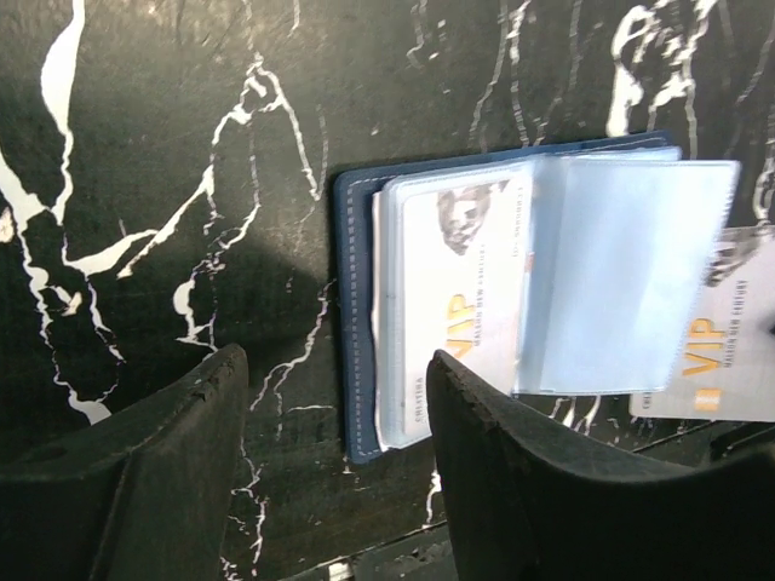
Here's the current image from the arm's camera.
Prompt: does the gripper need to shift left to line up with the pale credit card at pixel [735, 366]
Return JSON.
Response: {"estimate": false}

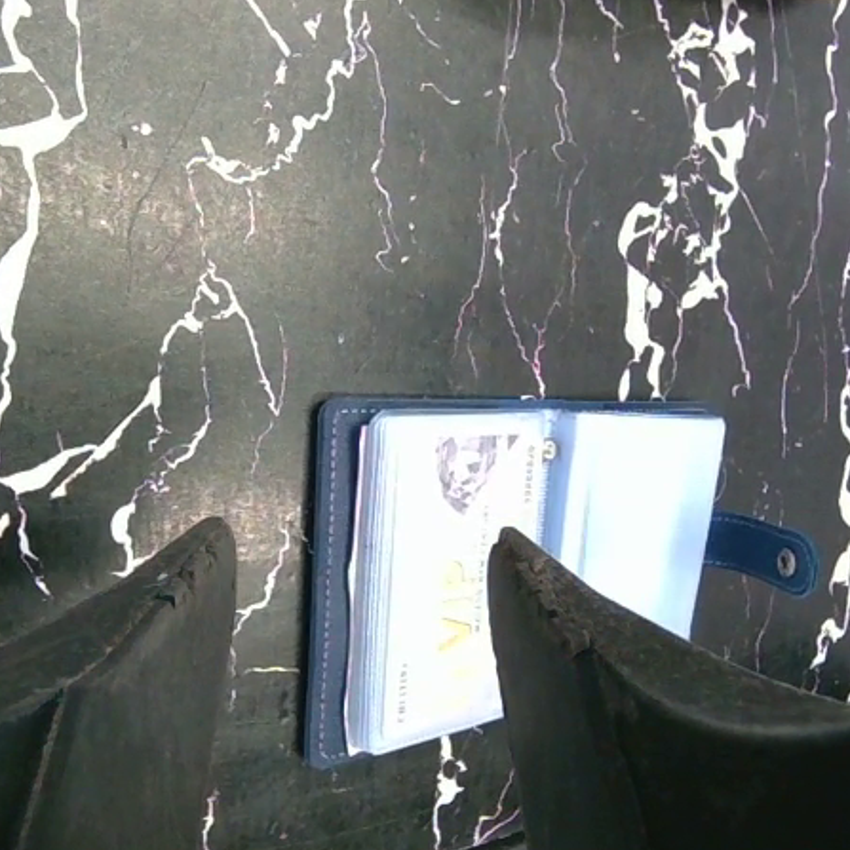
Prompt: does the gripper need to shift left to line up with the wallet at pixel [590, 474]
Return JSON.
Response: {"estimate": false}

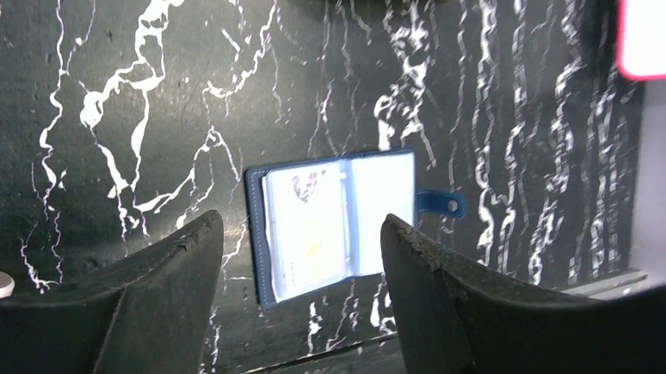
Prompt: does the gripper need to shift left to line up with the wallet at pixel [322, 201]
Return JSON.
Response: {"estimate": false}

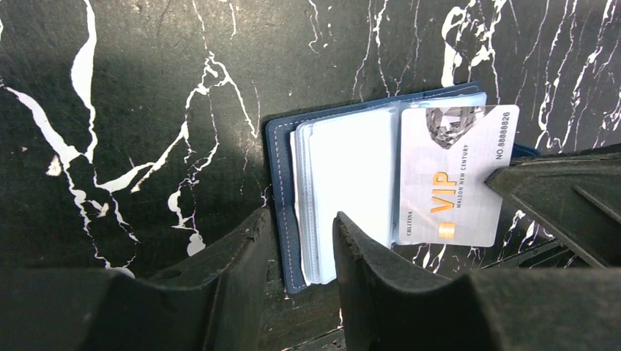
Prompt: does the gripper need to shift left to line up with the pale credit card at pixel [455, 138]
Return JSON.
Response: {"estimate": false}

